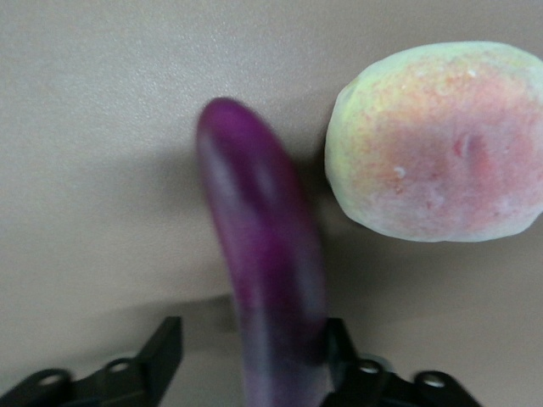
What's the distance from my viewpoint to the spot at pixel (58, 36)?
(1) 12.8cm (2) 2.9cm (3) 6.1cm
1
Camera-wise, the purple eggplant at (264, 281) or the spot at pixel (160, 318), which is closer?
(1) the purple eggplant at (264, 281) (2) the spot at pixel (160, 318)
1
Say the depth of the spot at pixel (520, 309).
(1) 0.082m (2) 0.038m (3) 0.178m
3
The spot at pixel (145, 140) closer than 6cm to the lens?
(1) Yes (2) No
2
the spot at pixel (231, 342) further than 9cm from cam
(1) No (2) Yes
2
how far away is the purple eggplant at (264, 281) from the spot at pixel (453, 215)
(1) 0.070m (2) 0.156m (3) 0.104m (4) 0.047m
1
